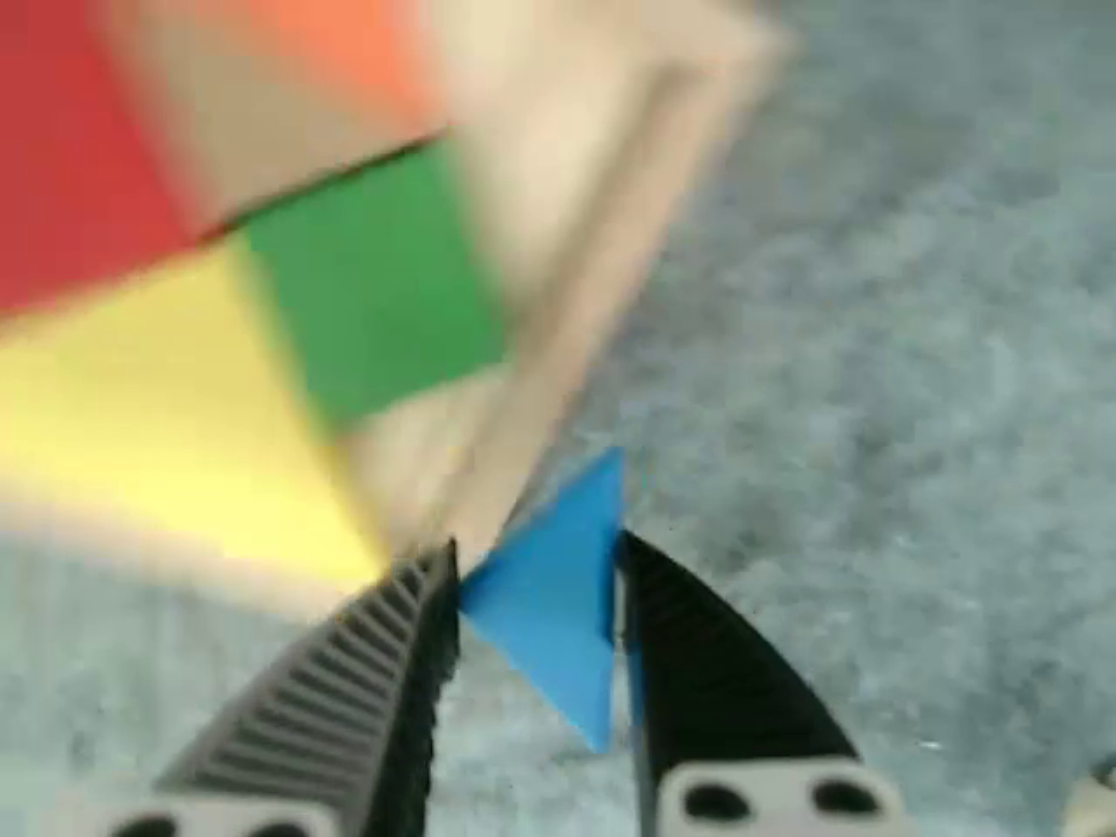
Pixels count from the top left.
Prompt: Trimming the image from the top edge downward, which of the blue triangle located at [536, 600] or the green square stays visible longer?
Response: the blue triangle

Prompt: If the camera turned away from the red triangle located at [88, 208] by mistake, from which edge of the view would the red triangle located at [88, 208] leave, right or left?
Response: left

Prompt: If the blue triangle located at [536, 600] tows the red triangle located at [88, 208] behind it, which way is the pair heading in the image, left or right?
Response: right

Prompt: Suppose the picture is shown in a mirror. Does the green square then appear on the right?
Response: yes

